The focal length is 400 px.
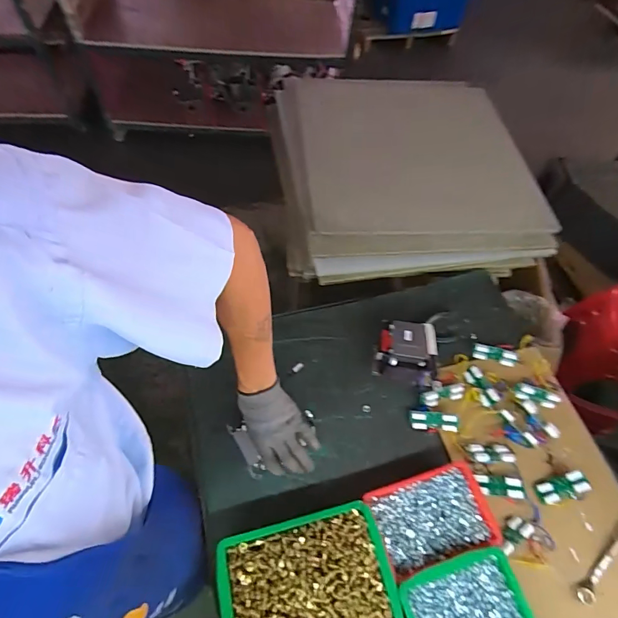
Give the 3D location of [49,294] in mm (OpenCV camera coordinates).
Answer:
(-134, -8, 207)

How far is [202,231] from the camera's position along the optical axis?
1.198 ft

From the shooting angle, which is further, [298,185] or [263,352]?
[298,185]

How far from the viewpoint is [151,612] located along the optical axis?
19.79 inches

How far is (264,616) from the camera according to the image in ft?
1.81

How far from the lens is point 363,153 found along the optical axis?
1211 mm

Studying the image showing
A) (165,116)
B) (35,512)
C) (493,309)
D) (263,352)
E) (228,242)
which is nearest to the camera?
(35,512)

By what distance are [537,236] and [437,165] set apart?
39.4cm

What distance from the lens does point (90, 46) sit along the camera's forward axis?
1.83 m

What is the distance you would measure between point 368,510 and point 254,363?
316mm

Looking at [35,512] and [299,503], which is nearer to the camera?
[35,512]

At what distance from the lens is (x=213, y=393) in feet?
2.74

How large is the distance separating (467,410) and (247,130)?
1.92 meters

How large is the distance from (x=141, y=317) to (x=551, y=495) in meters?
0.78

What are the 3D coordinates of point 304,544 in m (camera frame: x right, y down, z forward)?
(-0.006, 0.352, 0.597)

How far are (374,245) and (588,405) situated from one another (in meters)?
1.18

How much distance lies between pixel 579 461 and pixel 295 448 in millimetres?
570

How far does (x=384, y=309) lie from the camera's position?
35.64 inches

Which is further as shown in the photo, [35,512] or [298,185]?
[298,185]

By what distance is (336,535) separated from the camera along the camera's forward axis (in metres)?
0.61

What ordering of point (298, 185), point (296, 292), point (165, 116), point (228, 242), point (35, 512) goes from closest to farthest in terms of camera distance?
point (35, 512) → point (228, 242) → point (298, 185) → point (296, 292) → point (165, 116)

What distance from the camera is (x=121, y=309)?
0.26 metres

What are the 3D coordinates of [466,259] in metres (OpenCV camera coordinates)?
(0.381, -0.120, 0.962)
